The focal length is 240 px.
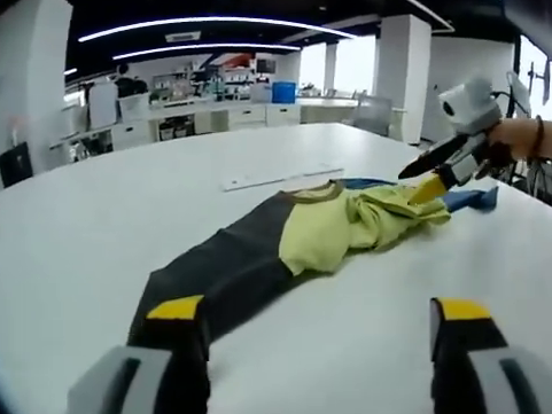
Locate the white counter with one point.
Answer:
(76, 227)

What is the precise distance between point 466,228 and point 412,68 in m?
4.467

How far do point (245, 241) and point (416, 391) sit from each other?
0.264 m

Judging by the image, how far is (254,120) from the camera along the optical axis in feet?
7.727

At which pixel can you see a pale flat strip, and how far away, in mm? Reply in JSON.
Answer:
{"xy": [280, 176], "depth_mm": 531}

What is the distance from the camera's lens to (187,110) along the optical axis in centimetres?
228.3

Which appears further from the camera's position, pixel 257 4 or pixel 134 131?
pixel 257 4

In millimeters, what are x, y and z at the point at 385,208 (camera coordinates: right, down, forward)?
(157, 2, 325)

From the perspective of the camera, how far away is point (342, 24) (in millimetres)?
4450

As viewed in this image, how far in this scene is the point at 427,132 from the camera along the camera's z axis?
14.130ft

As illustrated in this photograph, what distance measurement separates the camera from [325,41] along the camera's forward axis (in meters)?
5.644

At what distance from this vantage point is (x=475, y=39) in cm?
262.4

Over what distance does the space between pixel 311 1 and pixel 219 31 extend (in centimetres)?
293.2

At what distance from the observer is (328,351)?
0.178m

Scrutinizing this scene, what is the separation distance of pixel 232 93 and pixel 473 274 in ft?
19.880

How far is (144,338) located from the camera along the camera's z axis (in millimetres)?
72

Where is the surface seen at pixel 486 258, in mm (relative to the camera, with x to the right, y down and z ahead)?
(297, 80, 245)

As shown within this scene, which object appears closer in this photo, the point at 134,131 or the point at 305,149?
the point at 305,149

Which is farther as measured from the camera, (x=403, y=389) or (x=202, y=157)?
(x=202, y=157)

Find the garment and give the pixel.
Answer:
(318, 229)
